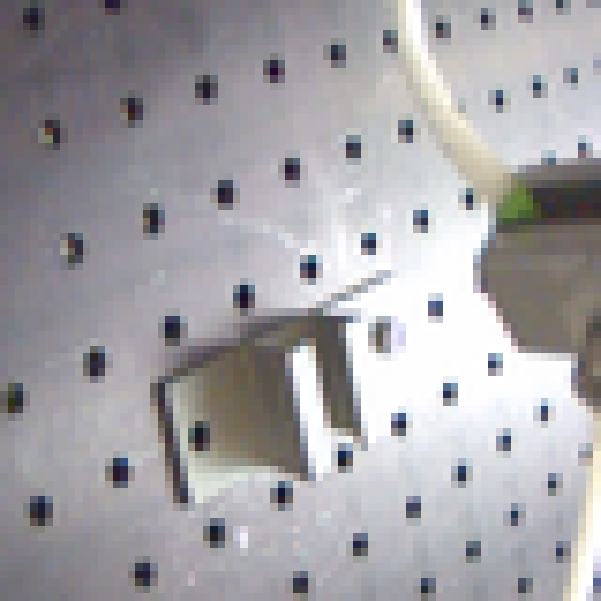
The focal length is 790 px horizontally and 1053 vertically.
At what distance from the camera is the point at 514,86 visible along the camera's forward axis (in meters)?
0.303

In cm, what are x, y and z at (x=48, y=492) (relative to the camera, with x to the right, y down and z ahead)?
(-7.1, 4.1, 21.2)

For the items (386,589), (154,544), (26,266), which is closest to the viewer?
(26,266)

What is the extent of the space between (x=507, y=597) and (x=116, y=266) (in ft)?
0.620

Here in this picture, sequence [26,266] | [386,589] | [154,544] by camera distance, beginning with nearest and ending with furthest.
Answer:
[26,266], [154,544], [386,589]

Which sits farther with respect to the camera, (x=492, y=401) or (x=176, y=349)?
(x=492, y=401)

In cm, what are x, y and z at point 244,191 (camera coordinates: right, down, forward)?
(-1.7, -2.5, 24.2)

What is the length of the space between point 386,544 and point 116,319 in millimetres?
115

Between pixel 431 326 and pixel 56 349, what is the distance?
0.134 m

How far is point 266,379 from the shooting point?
23.2 centimetres

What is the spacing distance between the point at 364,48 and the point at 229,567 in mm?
136

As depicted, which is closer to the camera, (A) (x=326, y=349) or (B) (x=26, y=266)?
(B) (x=26, y=266)

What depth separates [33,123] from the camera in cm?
20.7

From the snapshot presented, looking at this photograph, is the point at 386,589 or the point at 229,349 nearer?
the point at 229,349

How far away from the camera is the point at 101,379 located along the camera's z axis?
8.66 inches

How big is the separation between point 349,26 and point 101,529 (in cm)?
14.6

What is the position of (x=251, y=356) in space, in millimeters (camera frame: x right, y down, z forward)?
(-15, 13, 238)

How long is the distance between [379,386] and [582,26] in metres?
0.172

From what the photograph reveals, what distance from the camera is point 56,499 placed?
21.3 centimetres

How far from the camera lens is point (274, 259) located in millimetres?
248

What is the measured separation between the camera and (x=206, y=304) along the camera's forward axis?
0.236 meters

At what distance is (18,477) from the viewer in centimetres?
20.8

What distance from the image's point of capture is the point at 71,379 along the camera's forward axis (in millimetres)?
215
